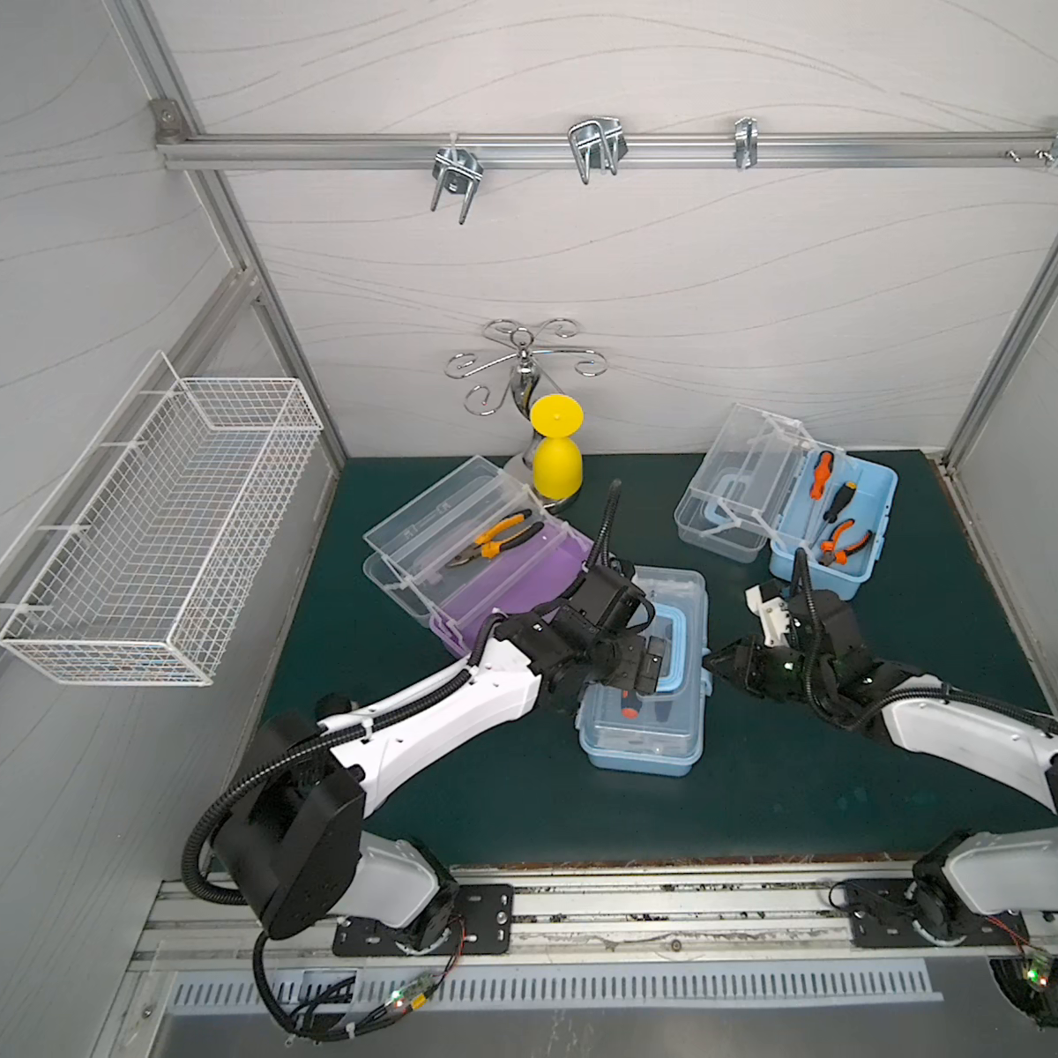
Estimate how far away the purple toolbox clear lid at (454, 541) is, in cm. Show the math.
Endpoints: (387, 597), (521, 485)
True size ≈ 26.5 cm
Size in the image = √((521 - 387)² + (597 - 485)²) = 175 px
Focal length ≈ 640 px
Depth = focal length × true size / size in the image = 640 × 26.5 / 175 = 96.9 cm
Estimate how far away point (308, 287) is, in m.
0.979
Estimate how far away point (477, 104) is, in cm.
79.9
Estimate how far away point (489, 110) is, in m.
0.797
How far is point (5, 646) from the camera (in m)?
0.547
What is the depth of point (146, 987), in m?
0.704
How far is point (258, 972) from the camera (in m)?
0.673
